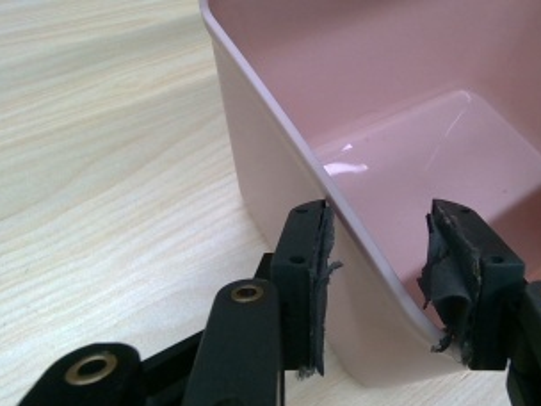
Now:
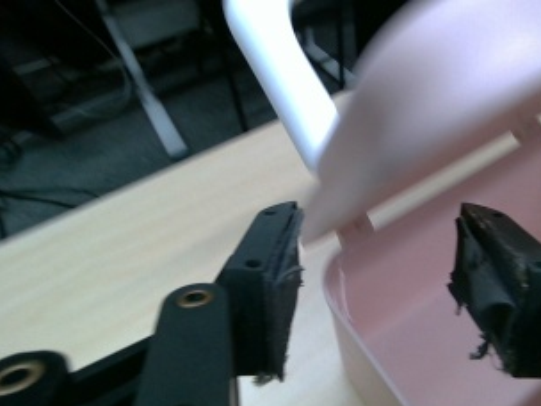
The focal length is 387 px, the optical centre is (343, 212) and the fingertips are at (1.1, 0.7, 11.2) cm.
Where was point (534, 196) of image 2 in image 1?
[497, 29]
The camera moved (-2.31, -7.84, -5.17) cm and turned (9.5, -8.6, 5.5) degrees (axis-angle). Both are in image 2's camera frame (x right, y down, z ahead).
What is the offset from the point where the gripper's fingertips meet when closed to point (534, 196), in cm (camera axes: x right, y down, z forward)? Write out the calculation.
Same point in image 1: (497, 29)
Lens distortion: small
Without the rotation = (497, 29) rotated by (-9.5, 8.6, -5.5) degrees = (540, 77)
Parallax in y = 77 - 196 = -119 px
Pixels from centre = 77 - 212 = -135 px
Depth = (focal length * move down - pixels from centre * move ahead) / parallax = (387 * (-7.84) - (-135) * (-5.17)) / (-119) = (-3034.08 - 697.95) / (-119) = -3732.03 / (-119) = 31.4 cm
Right of the camera: about 15.6 cm
Down from the camera: about -1.3 cm
Offset = (right, down, depth) - fingertips = (15.6, -1.3, 31.4) - (1.1, 0.7, 11.2) = (14.5, -2.0, 20.2) cm
Between the fingers? no
